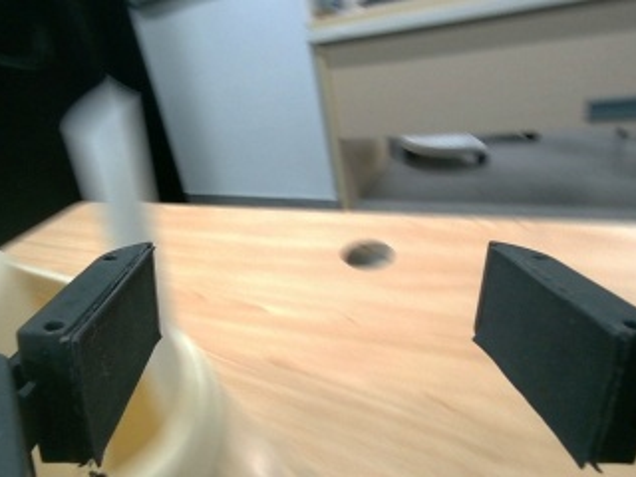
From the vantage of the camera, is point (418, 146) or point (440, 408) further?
point (418, 146)

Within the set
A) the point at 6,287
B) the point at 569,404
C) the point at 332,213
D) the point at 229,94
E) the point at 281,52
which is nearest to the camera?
the point at 569,404

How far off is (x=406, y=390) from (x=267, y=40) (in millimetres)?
1473

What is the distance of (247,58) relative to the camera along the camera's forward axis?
1566 mm

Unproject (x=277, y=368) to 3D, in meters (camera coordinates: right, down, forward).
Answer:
(-0.031, 0.098, 0.324)

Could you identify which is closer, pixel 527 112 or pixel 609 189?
pixel 527 112

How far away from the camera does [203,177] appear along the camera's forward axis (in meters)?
1.940

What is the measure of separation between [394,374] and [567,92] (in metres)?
1.246

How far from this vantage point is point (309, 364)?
323 millimetres

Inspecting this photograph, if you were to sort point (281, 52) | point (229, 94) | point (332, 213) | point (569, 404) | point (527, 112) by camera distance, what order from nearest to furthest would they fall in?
1. point (569, 404)
2. point (332, 213)
3. point (527, 112)
4. point (281, 52)
5. point (229, 94)

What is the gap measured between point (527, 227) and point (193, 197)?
179.2 centimetres

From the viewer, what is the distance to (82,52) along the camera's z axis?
1461mm

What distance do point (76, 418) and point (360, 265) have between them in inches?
14.53

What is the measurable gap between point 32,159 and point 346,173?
1156 mm

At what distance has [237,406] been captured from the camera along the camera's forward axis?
11.77 inches

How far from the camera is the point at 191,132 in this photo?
6.002 ft

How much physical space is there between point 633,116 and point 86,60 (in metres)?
1.713

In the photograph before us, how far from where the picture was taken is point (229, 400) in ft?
0.996

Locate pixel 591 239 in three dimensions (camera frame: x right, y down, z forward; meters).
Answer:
(0.241, 0.001, 0.402)

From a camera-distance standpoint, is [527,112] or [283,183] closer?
[527,112]

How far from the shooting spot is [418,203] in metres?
1.729

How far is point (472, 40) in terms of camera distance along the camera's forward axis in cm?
127.9

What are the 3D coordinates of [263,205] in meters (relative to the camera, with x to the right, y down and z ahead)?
(-0.244, -0.145, 1.893)
